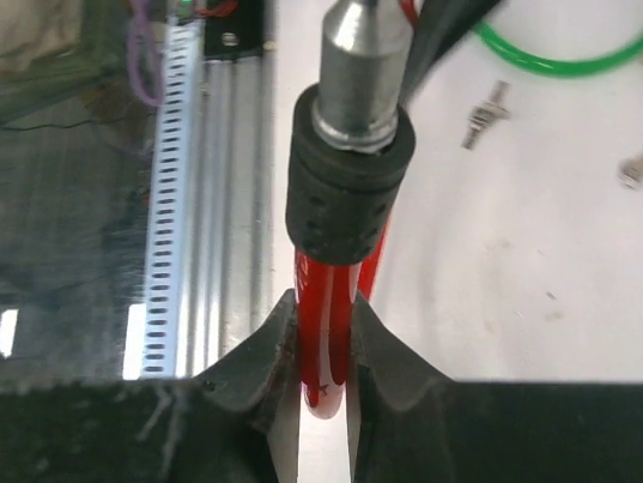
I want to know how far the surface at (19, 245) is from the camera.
49 centimeters
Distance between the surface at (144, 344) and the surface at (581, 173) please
41 centimeters
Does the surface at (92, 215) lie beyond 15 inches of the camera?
yes
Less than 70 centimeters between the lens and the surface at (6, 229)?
yes
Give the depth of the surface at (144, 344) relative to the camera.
43 centimeters
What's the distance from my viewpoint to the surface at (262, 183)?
45 centimeters
